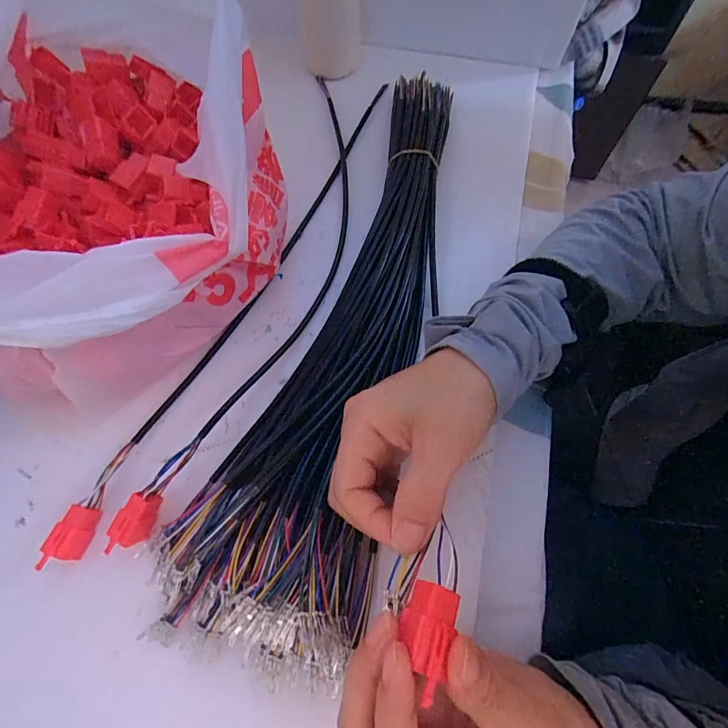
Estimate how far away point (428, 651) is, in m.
0.146
